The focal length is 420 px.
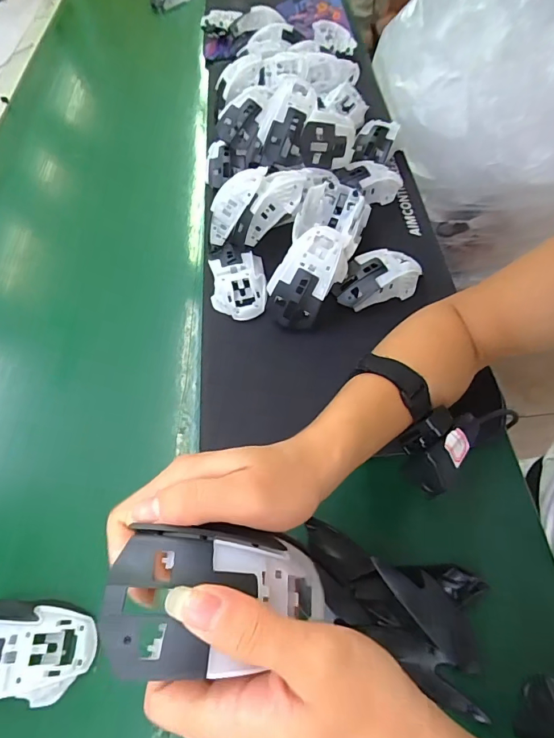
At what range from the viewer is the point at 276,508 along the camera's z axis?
0.205m

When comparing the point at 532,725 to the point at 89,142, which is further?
the point at 89,142

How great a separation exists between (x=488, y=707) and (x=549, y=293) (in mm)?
295

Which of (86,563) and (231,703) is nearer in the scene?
(231,703)

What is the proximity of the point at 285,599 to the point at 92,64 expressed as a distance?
179.4cm

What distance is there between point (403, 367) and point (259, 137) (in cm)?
42.4

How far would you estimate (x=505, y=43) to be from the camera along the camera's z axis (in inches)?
24.56

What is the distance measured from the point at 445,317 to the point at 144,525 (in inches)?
11.47

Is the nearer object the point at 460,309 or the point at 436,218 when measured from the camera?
the point at 460,309

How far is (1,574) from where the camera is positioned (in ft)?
2.310

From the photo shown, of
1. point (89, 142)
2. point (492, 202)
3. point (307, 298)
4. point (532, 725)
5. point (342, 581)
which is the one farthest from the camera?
point (89, 142)

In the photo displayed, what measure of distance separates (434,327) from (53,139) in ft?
6.355

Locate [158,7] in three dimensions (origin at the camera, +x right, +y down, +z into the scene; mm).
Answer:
(-285, -869, 1007)

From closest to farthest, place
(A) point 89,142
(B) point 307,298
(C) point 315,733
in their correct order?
(C) point 315,733 → (B) point 307,298 → (A) point 89,142

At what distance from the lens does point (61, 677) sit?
31.6 centimetres

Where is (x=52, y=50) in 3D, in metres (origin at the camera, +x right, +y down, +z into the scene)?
(-0.742, -1.049, 1.384)

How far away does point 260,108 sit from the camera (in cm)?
58.8

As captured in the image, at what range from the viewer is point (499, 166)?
24.68 inches

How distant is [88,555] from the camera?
784mm

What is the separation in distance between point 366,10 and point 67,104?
1.298 meters

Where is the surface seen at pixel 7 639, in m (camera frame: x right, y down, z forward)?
(-0.203, 0.204, 0.316)

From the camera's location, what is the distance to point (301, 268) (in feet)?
1.460

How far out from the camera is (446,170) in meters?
0.673
